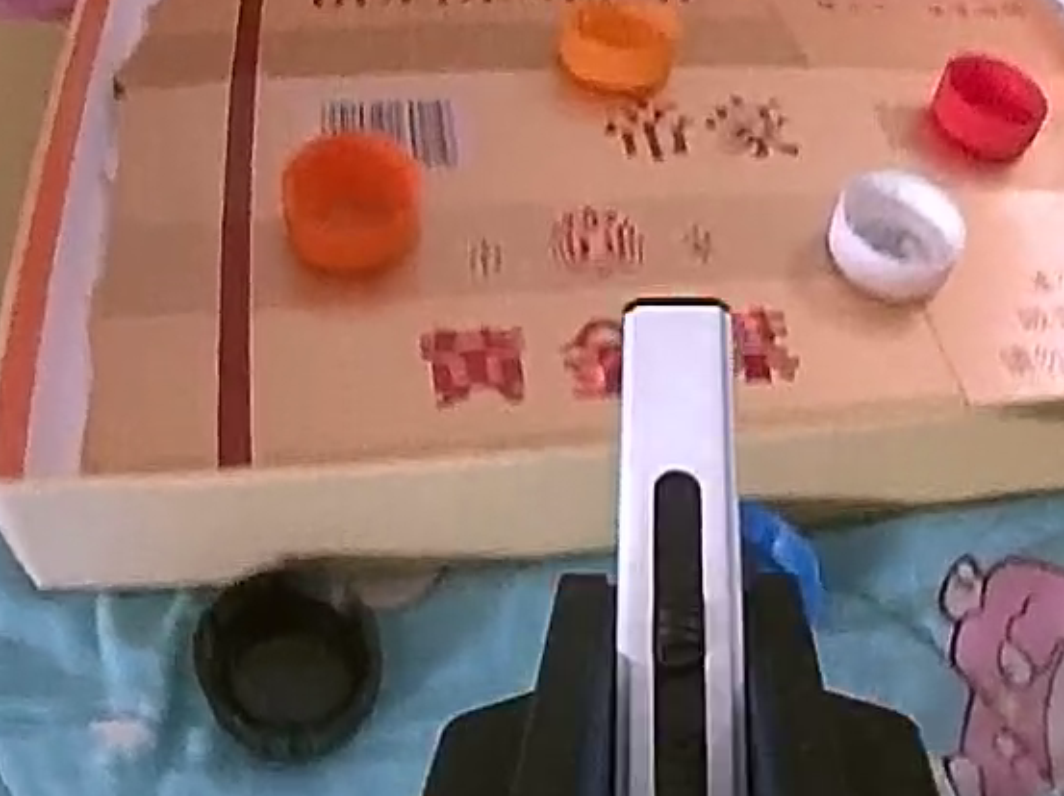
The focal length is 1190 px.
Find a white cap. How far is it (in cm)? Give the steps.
Position in the image: (897, 235)
Opposite edges: (835, 207), (954, 266)
Apparent span = √((954 − 835)² + (266 − 207)²) = 133 px
True span ≈ 3.1 cm
Depth = focal length × true span ÷ apparent span = 1190 × 3.1 ÷ 133 = 27.7 cm
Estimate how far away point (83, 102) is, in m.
0.24
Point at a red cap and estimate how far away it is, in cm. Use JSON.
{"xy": [989, 110], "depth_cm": 31.4}
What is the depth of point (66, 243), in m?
0.22
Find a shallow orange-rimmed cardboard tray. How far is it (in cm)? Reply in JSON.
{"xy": [508, 491], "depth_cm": 18.4}
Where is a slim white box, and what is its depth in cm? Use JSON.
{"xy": [676, 597], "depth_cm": 11.1}
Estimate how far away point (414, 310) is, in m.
0.24
